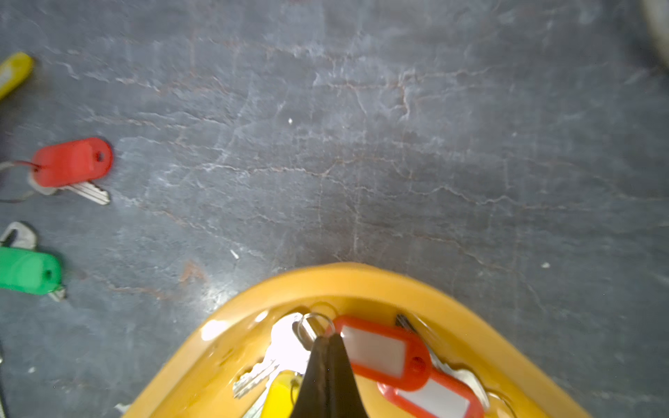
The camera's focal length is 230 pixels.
finger alignment to the red-tagged key near [75, 161] (centimetres): 14.4 to the left, then 5.0 up
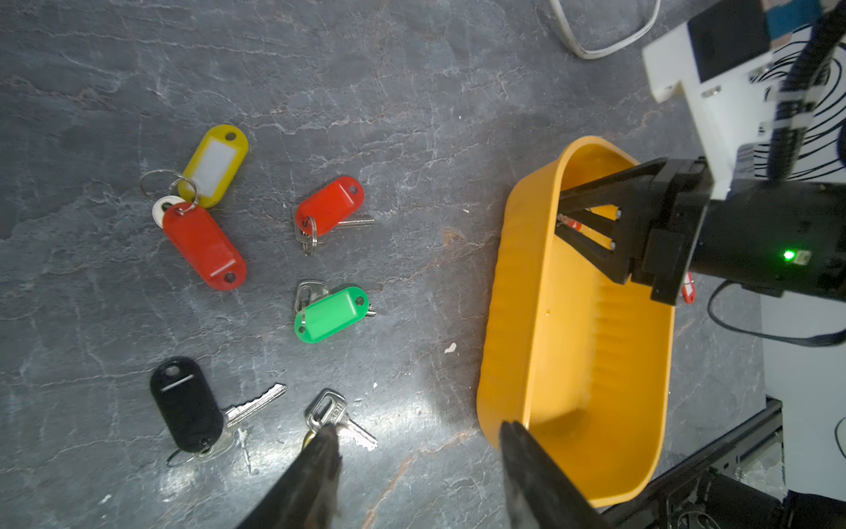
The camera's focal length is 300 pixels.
finger alignment to the red-tagged key near [195, 234] (centimetres): 11.8 to the left, then 3.2 up
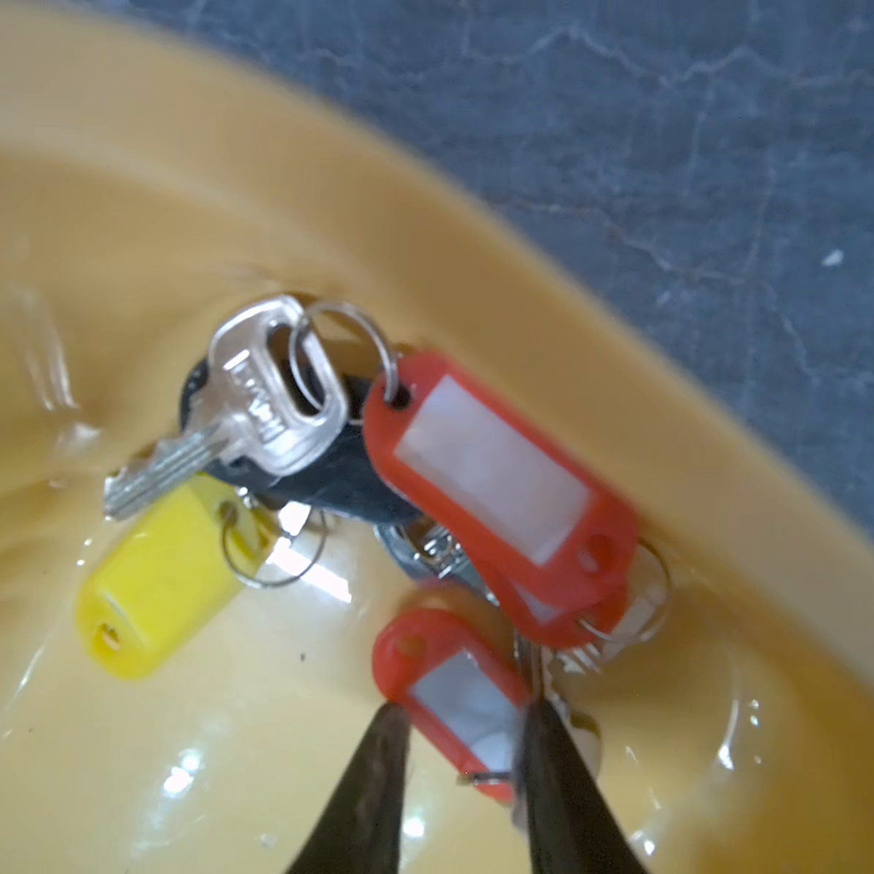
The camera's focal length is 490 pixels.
finger alignment to the yellow-tagged key near [161, 584] (centimetres): 5.6 to the left, then 2.5 up
